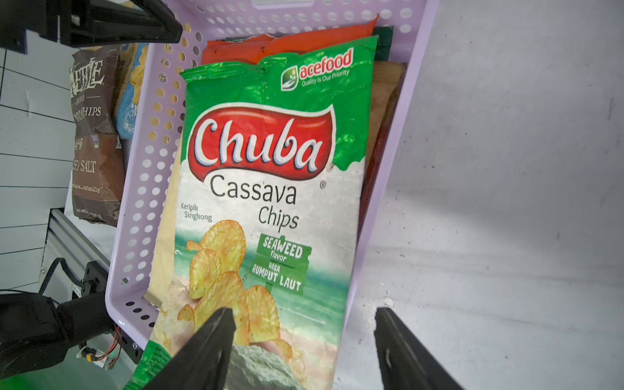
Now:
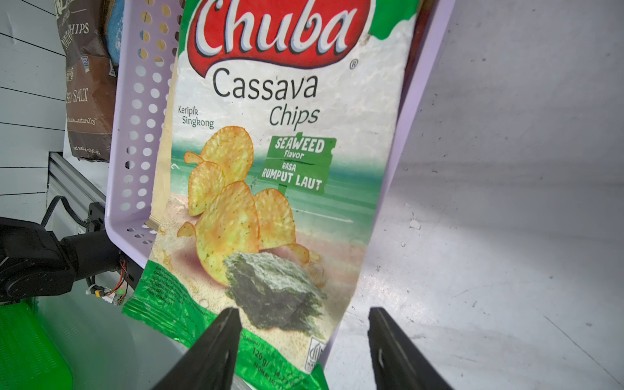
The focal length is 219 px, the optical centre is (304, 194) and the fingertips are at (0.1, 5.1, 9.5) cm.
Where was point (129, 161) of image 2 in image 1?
[132, 239]
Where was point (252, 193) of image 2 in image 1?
[244, 287]
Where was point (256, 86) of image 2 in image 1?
[247, 188]
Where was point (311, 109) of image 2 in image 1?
[291, 214]
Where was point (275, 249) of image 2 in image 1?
[263, 343]
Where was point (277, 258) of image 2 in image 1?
[264, 352]
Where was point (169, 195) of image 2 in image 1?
[172, 275]
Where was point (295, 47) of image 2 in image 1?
[277, 160]
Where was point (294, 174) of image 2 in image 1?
[278, 274]
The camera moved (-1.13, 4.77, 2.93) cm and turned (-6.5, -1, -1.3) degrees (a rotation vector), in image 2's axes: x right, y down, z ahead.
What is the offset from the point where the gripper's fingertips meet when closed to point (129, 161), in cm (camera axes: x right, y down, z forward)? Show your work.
In image 1: (132, 239)
Lens distortion: small, but non-square pixels can throw off triangulation
Depth ≈ 22.6 cm
Right of the camera ≈ -18.1 cm
Down from the camera ≈ -3.2 cm
Offset = (right, down, depth) − fingertips = (-18.1, -3.2, 22.6) − (0.1, 5.1, 9.5) = (-18.2, -8.3, 13.1) cm
Would closing now pinch that exact spot? no
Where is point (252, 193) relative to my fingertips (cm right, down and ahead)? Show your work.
In image 1: (244, 287)
Lens distortion: small, but non-square pixels can throw off triangulation
Depth ≈ 15.2 cm
Right of the camera = (x − centre x) × depth / focal length = (252 − 304) × 15.2 / 219 = -3.6 cm
Down from the camera = (y − centre y) × depth / focal length = (193 − 194) × 15.2 / 219 = -0.1 cm
Offset = (right, down, depth) − fingertips = (-3.6, -0.1, 15.2) − (0.1, 5.1, 9.5) = (-3.7, -5.2, 5.7) cm
Would closing now pinch that exact spot? no
